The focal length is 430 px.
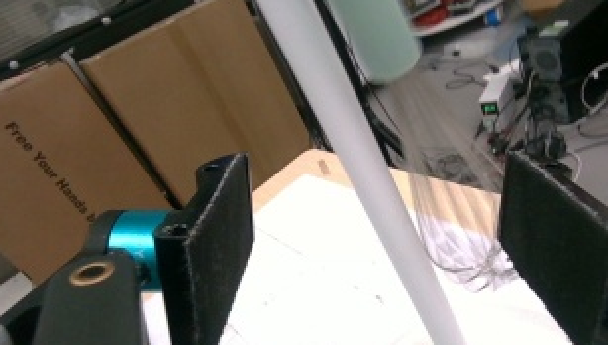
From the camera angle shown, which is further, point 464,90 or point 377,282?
point 464,90

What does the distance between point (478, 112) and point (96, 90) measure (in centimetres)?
166.1

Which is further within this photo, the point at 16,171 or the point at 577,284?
the point at 16,171

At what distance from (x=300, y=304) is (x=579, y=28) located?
1.44 meters

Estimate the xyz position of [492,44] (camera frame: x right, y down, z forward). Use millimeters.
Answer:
(1060, -719, 2339)

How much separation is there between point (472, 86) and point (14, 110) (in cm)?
199.1

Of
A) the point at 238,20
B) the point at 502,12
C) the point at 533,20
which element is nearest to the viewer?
the point at 238,20

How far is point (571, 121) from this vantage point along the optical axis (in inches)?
60.37

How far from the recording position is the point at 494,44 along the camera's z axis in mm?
2331

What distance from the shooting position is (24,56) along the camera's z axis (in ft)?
3.63

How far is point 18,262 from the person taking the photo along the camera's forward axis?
1.84m

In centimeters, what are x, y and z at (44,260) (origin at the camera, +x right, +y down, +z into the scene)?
(-109.0, 37.2, 188.8)

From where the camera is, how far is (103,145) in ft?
6.25

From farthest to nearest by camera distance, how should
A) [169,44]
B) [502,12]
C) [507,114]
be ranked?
[502,12] > [169,44] > [507,114]

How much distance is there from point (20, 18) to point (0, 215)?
1.32 m

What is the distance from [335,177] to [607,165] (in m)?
1.10

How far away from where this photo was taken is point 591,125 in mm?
1486

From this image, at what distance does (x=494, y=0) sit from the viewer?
254.6cm

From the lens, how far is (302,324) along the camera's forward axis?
1.590 feet

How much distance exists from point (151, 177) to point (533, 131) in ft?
5.44

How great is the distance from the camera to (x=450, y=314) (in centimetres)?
24.4

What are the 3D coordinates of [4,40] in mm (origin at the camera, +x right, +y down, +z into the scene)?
(-1663, -737, 2490)

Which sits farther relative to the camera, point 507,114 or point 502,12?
point 502,12
